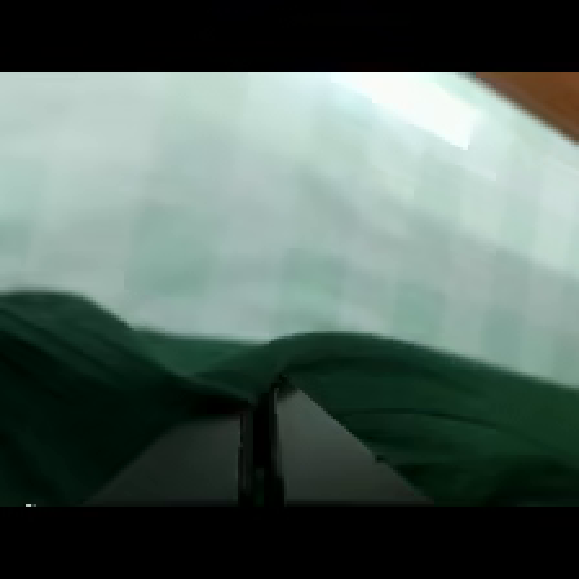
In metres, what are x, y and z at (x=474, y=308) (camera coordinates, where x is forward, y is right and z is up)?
(0.381, 0.125, -0.006)

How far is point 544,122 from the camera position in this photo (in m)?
0.42

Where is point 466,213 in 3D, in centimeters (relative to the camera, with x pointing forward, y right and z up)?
(37.7, 11.9, 5.2)

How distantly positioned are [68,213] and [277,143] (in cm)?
10.8

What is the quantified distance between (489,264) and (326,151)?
0.14 metres

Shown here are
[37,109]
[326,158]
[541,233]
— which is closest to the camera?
[37,109]

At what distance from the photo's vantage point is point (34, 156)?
0.24 m

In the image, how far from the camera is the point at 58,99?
9.72 inches

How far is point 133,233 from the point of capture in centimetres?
26.3

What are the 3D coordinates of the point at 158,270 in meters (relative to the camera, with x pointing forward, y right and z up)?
(0.270, -0.048, 0.013)

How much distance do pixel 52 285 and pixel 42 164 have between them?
0.157ft

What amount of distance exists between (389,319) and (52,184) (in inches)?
7.43

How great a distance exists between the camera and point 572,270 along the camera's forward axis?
0.44 meters

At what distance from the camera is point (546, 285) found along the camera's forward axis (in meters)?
0.42

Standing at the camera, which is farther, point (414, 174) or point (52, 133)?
point (414, 174)

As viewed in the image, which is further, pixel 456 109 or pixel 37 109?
pixel 456 109

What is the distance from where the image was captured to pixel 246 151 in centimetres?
29.3

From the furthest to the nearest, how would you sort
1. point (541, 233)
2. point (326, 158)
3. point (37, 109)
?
1. point (541, 233)
2. point (326, 158)
3. point (37, 109)

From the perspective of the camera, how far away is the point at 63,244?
248 millimetres

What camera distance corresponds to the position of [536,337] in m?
0.42

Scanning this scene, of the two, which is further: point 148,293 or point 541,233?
point 541,233

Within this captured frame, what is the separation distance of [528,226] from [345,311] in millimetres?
165

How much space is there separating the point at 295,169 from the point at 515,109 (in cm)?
18.2
